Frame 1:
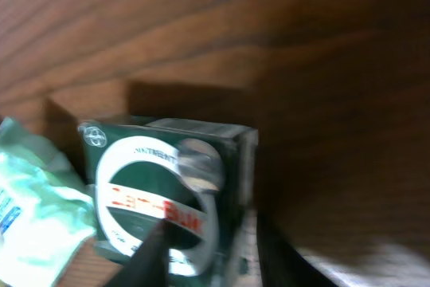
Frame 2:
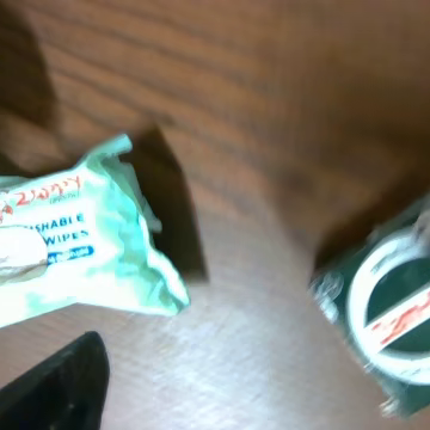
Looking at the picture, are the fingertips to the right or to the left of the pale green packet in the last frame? right
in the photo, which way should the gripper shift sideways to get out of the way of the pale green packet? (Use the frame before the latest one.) right
